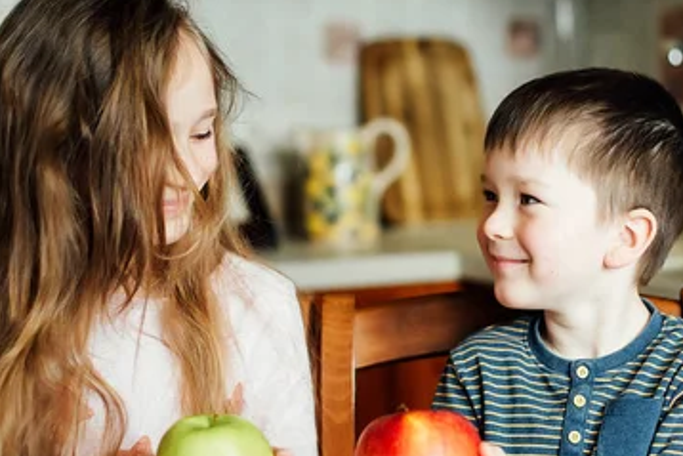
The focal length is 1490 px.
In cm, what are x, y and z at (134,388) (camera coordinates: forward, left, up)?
(139, 19, -15)

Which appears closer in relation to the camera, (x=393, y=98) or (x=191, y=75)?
(x=191, y=75)

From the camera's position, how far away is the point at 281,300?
1.48m

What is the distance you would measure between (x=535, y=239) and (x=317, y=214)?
1.61 m

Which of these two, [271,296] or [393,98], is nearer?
[271,296]

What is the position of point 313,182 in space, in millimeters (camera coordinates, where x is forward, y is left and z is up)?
(2921, 54, 90)

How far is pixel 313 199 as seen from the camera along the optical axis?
115 inches

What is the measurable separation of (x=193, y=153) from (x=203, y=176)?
25mm

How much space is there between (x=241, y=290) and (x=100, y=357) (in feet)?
0.51

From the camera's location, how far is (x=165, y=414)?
4.58 ft

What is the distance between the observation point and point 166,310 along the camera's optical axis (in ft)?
4.64

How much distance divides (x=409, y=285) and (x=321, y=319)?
48.2 inches

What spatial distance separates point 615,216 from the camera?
135cm

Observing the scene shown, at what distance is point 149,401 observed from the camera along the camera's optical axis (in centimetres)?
140

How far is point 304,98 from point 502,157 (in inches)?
71.2

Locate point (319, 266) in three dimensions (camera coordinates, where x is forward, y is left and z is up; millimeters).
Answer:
(2565, 37, -65)

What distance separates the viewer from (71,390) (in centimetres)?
130

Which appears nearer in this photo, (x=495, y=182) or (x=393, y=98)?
(x=495, y=182)

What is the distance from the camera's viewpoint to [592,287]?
52.8 inches

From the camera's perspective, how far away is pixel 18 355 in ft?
4.15

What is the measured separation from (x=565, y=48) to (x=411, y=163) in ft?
1.75
